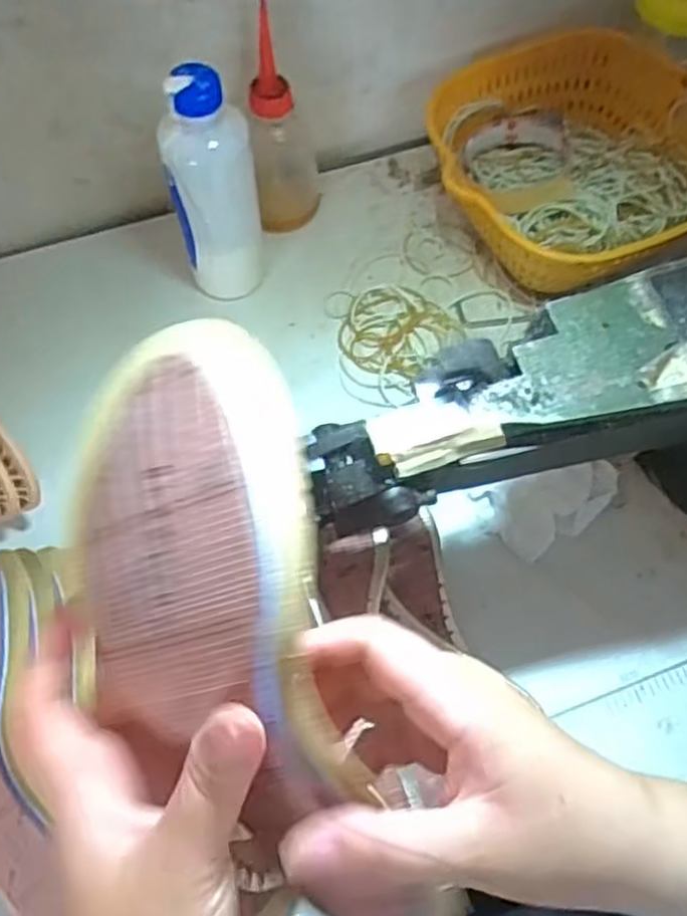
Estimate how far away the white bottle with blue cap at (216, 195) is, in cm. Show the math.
Endpoints: (190, 61), (230, 301)
Actual span ≈ 16.3 cm
Apparent span = √((230 − 190)² + (301 − 61)²) = 243 px
Focal length ≈ 760 px
Distance from the camera = focal length × actual span ÷ apparent span = 760 × 16.3 ÷ 243 = 51.0 cm
